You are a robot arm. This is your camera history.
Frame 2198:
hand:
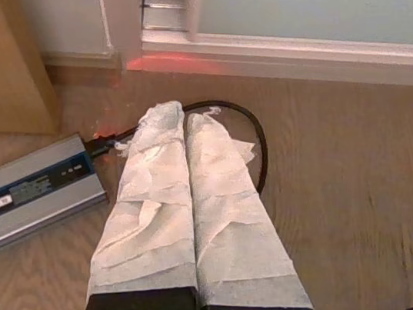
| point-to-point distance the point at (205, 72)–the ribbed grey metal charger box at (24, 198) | 366 mm |
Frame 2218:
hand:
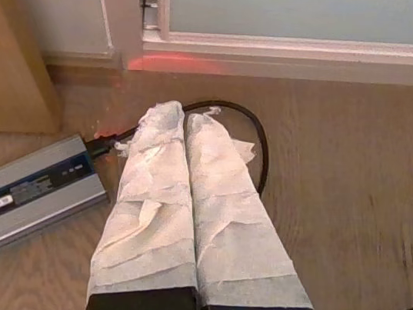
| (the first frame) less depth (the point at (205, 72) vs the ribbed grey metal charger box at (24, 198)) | The ribbed grey metal charger box at (24, 198) |
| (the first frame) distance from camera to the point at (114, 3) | 684 mm |
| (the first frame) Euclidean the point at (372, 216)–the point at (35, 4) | 580 mm |
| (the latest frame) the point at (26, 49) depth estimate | 578 mm |
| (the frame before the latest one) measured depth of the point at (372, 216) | 793 mm |
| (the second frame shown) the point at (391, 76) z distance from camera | 865 mm |
